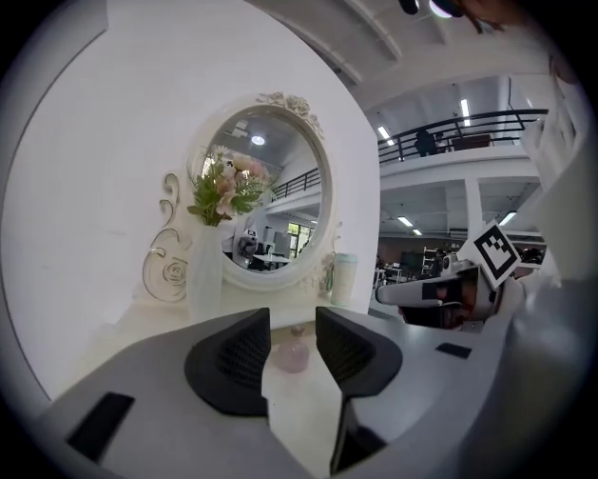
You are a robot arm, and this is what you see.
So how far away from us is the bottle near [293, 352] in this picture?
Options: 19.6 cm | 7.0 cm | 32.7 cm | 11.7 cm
32.7 cm
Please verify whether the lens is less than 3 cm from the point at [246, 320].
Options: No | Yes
No
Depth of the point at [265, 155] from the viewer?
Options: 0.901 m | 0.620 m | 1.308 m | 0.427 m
0.427 m
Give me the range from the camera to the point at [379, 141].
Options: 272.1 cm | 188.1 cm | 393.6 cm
272.1 cm
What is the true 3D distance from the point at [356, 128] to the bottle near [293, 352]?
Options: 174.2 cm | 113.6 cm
113.6 cm
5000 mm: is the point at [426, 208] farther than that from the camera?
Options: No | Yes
No
